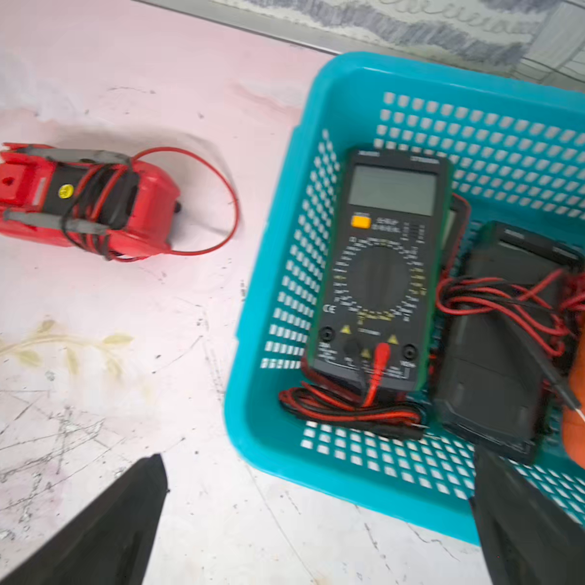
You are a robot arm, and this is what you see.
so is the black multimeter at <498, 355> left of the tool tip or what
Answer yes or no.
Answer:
no
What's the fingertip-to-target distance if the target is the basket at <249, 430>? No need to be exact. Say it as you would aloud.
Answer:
four inches
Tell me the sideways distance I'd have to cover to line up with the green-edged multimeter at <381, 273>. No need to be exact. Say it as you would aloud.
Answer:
right: two inches
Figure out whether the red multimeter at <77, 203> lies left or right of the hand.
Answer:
left
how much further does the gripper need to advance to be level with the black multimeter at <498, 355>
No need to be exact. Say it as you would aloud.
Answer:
five inches
